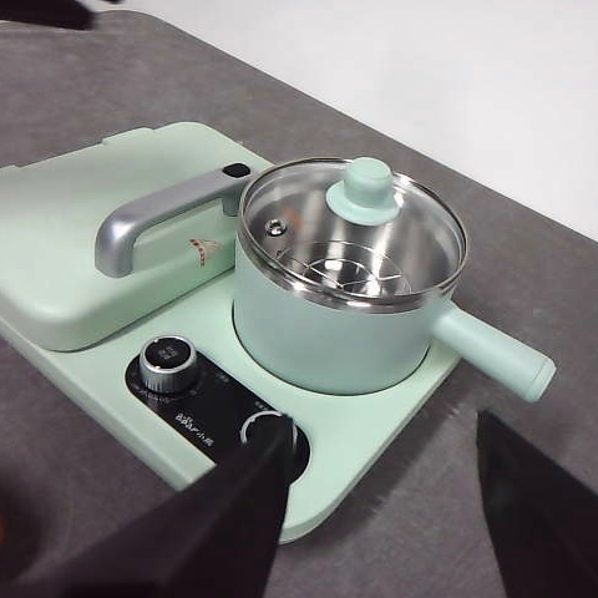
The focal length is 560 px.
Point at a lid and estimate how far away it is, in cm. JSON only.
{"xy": [346, 233], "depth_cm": 39.8}
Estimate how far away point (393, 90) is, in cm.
79.3
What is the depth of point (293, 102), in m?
0.832
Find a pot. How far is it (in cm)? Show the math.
Pixel: (389, 236)
Edge pixels: (392, 384), (399, 174)
Span in pixels = sqrt((399 - 392)^2 + (384 - 174)^2) = 210 px
Real span ≈ 15.8 cm
Depth = focal length * real span / span in pixels = 560 * 15.8 / 210 = 42.1 cm
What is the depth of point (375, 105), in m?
0.818
